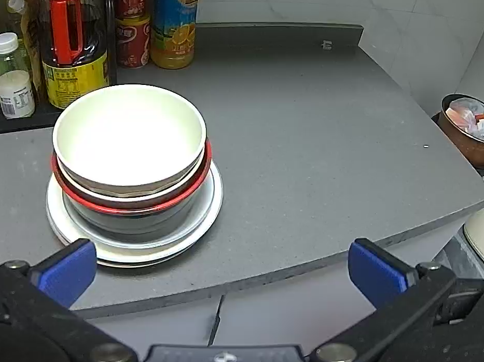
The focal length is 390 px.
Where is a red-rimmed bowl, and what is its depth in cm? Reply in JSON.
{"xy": [119, 221], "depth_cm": 34.3}
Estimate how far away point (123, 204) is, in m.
0.323
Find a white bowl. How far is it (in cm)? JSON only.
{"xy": [122, 139], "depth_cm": 40.5}
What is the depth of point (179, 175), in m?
0.339
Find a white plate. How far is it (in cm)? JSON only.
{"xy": [67, 228], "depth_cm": 36.9}
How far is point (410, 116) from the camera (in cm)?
67.1
